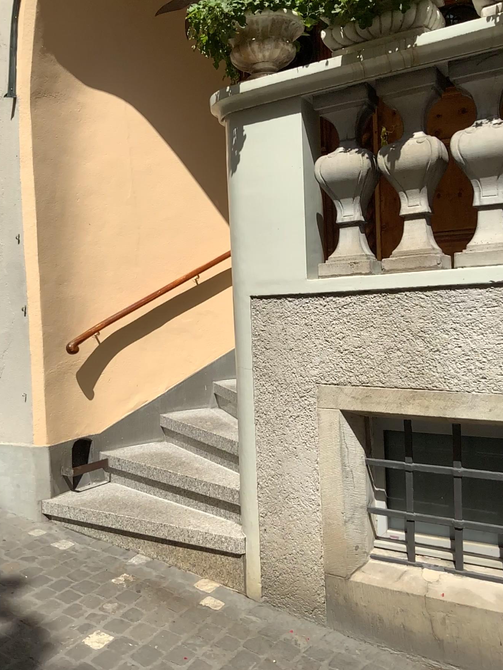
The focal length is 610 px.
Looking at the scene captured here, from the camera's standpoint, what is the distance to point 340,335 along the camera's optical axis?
99.2 inches

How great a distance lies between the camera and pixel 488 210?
2254 millimetres

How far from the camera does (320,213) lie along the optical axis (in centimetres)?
258

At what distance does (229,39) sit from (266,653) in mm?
2616

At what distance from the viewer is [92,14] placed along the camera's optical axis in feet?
12.1

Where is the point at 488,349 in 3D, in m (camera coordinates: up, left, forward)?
(-0.05, -0.86, 2.22)

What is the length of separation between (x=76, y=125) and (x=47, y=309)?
1152mm

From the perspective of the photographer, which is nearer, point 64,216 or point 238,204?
point 238,204

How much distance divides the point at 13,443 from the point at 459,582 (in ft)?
8.36

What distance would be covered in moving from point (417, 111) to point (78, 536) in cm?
270

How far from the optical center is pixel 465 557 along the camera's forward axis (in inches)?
95.6

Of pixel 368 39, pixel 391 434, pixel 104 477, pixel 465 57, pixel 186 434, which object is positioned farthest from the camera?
pixel 104 477

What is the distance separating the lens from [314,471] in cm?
260

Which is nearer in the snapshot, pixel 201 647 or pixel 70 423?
pixel 201 647

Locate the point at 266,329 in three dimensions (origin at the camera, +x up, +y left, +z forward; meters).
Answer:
(0.02, -0.07, 2.69)

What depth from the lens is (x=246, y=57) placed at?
269 centimetres

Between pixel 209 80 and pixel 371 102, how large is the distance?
6.86ft

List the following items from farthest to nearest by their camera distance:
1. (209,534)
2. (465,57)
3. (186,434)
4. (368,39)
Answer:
1. (186,434)
2. (209,534)
3. (368,39)
4. (465,57)

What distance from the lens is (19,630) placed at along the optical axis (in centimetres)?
245

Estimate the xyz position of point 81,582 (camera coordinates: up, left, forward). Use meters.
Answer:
(-1.15, 0.79, 2.82)

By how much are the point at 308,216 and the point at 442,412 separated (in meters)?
0.98

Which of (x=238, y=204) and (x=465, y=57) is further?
(x=238, y=204)

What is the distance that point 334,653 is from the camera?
2.43 meters
